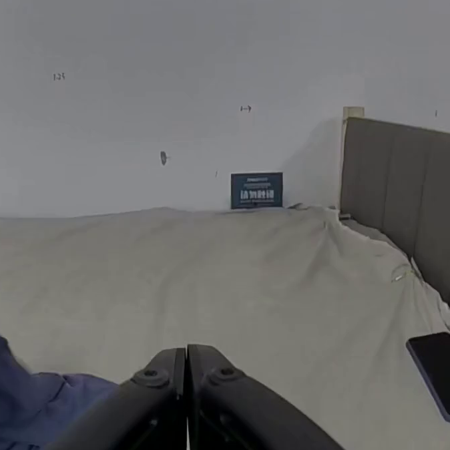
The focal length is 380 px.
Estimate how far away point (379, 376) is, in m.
0.44
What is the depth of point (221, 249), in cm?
89.1
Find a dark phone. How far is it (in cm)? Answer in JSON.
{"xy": [444, 368], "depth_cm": 41.6}
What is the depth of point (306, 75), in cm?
117.8
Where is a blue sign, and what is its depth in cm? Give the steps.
Position in the image: (249, 190)
Edge pixels: (231, 190), (282, 190)
Size in the image = 282 − 231 = 51 px
Physical size ≈ 17.4 cm
Distance from the camera = focal length × physical size ÷ size in the image = 380 × 17.4 ÷ 51 = 129.6 cm
